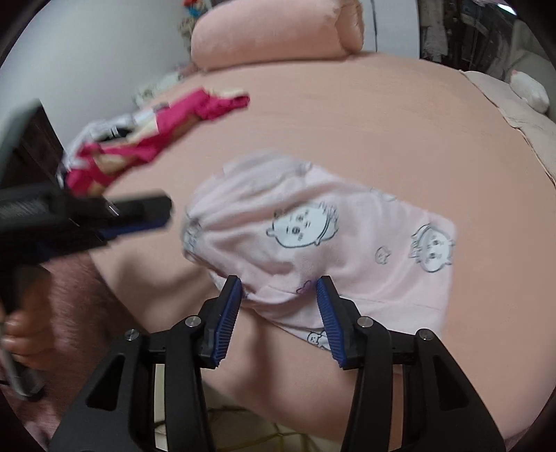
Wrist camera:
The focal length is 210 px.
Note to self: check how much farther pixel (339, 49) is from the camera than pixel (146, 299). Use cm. 43.5 cm.
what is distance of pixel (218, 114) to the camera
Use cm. 39.8 cm.
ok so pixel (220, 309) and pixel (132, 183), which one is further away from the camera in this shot Pixel (132, 183).
